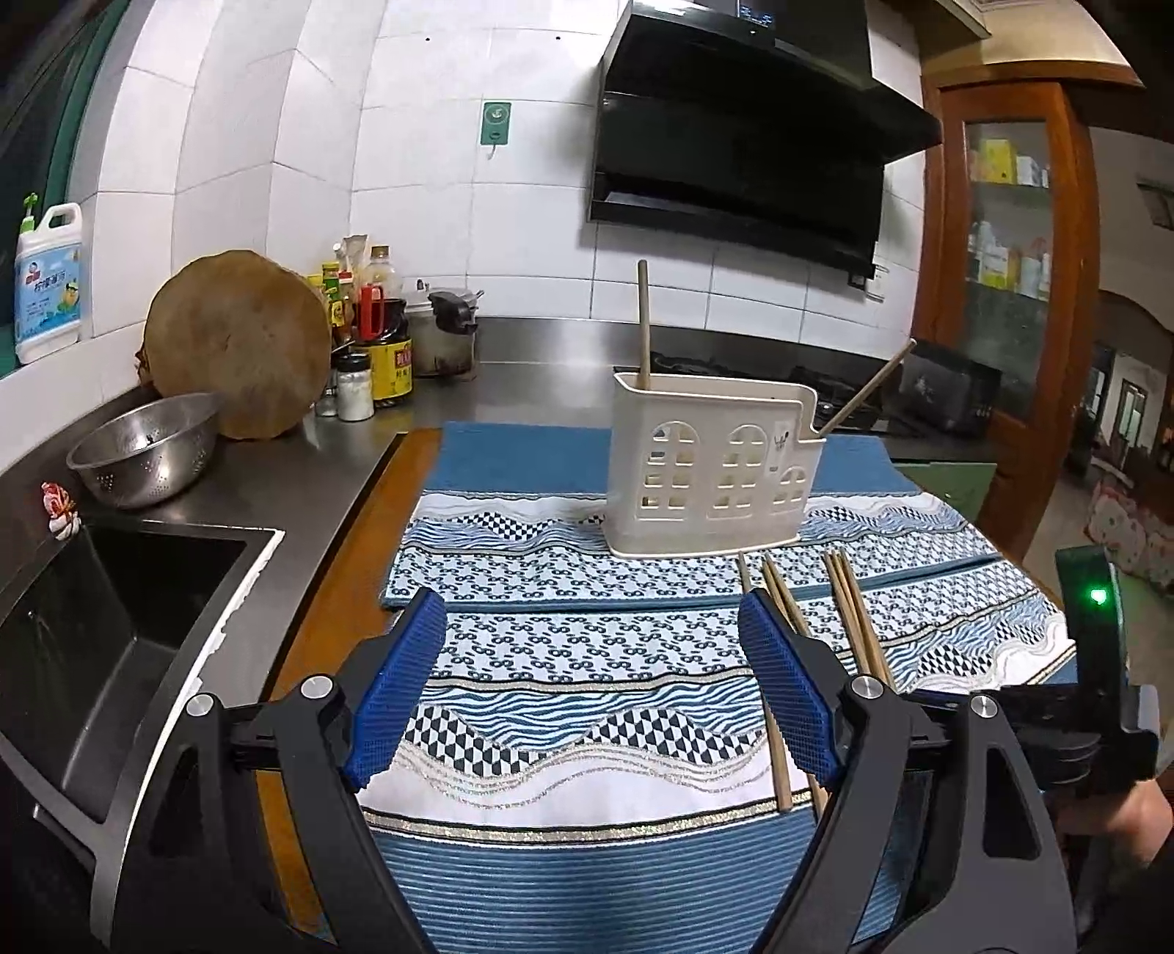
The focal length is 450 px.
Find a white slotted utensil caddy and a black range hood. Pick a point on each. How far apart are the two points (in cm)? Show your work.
White slotted utensil caddy: pixel (711, 468), depth ≈ 35.0 cm
Black range hood: pixel (760, 130), depth ≈ 88.6 cm
Gap in the image plane ≈ 97.7 cm
Depth gap = 88.6 - 35.0 = 53.6 cm
Straight-line distance = √(gap in the image plane² + depth gap²) = √(97.7² + 53.6²) = 111.4 cm
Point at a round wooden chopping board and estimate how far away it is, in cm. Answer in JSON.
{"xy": [238, 326], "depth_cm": 49.9}
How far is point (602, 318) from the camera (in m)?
1.156
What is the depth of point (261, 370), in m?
0.537
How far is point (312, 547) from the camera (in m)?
0.371
